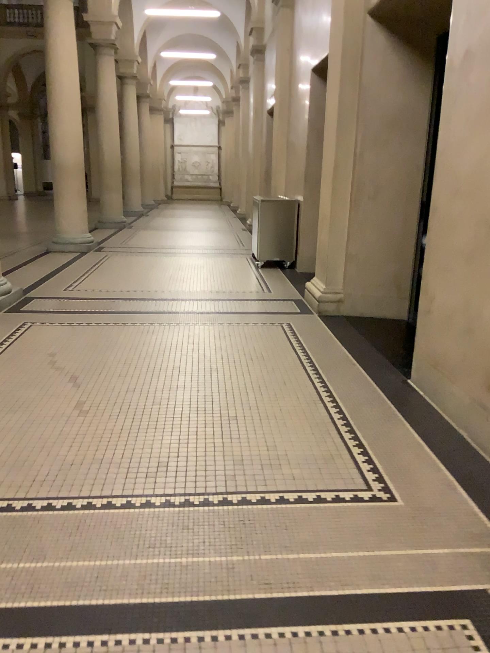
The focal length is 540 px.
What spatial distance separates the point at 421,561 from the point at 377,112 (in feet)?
13.3

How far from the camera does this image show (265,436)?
2.80 metres

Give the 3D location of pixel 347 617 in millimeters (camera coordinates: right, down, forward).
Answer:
(316, 915, 1655)

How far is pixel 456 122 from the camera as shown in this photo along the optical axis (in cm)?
296

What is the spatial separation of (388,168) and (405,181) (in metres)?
0.21

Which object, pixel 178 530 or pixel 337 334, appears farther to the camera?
pixel 337 334

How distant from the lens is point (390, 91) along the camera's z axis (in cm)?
480

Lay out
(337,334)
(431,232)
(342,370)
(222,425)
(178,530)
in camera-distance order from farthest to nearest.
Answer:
(337,334), (342,370), (431,232), (222,425), (178,530)

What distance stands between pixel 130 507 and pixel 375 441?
4.20 feet

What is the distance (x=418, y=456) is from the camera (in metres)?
2.61

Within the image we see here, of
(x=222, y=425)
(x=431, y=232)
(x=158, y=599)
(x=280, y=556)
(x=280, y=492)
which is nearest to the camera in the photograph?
(x=158, y=599)

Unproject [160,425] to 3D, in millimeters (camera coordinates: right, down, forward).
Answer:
(-444, 570, 2879)

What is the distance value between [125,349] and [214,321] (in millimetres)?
1063

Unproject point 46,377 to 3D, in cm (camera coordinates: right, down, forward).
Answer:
(-130, 38, 353)

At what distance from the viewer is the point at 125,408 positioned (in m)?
3.09

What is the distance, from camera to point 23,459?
2.53 m

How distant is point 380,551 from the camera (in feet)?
6.39

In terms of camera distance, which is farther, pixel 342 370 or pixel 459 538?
pixel 342 370

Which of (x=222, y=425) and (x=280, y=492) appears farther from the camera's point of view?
(x=222, y=425)

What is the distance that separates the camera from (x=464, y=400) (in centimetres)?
286

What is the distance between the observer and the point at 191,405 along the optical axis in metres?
3.13

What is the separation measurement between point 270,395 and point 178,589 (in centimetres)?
165

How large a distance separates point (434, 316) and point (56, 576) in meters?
2.46
